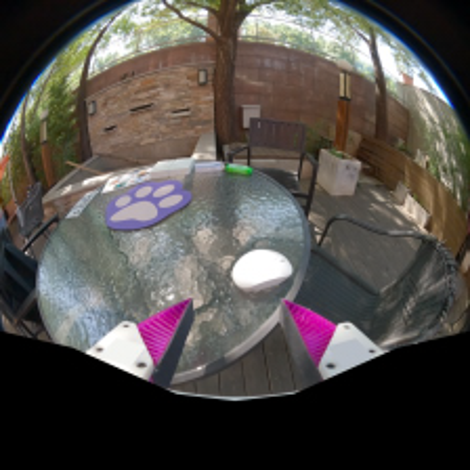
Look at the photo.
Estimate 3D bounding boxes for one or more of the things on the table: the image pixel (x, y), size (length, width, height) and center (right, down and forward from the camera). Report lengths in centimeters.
- white computer mouse: [259, 269]; [8.1, 6.3, 3.3]; [4.0, 6.0, 27.8] cm

